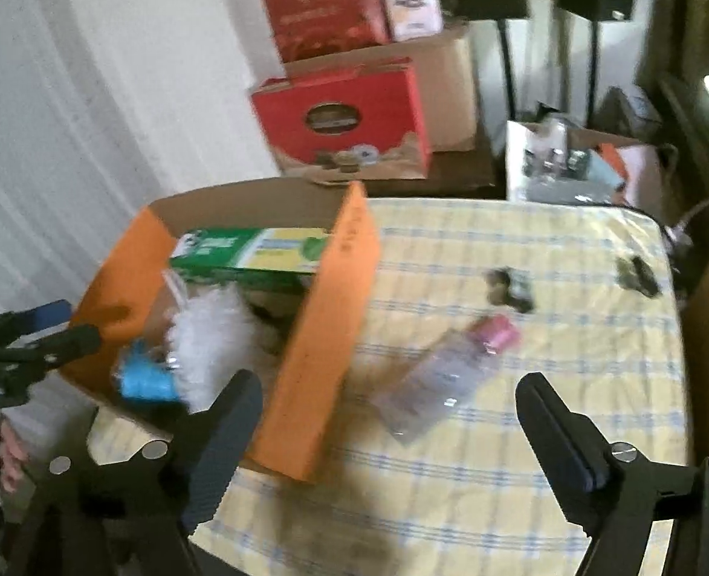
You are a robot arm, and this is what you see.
closer to viewer the spot at (496, 289) vs the spot at (624, 436) ... the spot at (624, 436)
the spot at (495, 192) vs the spot at (585, 271) depth delta ... 36.6 centimeters
farther from viewpoint the spot at (537, 98) vs the spot at (353, 225) ... the spot at (537, 98)
the spot at (359, 536) depth value ... 21.6 centimeters
